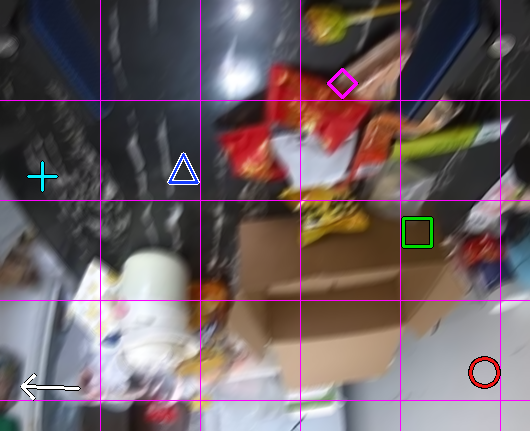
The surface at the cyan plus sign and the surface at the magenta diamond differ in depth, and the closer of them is the surface at the magenta diamond.
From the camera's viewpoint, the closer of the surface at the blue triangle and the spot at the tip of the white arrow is the surface at the blue triangle.
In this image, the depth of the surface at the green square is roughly 36 cm.
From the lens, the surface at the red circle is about 53 cm away.
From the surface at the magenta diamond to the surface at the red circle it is 64 cm.
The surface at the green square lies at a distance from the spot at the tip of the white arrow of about 217 cm.
